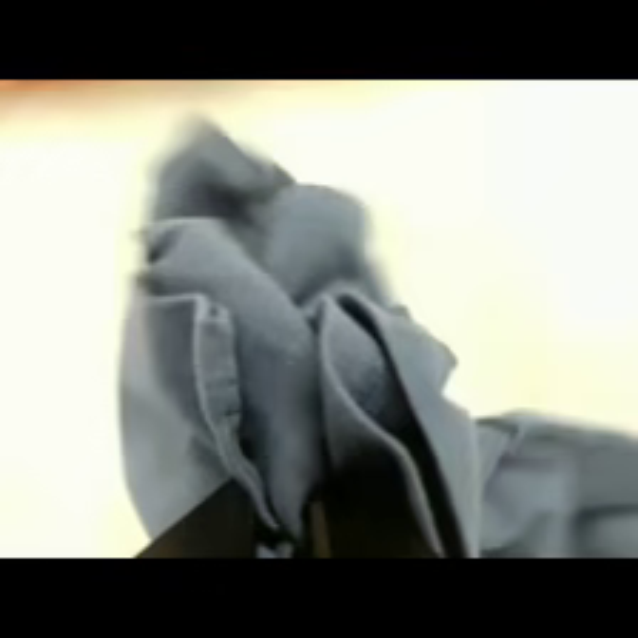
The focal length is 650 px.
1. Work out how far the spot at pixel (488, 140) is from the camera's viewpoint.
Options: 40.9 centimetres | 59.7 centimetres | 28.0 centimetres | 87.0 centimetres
40.9 centimetres
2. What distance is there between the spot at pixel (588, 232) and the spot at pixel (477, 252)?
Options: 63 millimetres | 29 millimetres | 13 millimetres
63 millimetres
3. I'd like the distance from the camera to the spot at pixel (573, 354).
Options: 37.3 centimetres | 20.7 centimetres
37.3 centimetres
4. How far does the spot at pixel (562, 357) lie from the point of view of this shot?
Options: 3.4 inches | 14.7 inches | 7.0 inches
14.7 inches
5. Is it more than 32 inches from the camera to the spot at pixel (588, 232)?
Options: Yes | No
No
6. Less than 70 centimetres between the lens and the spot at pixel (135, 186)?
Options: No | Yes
Yes
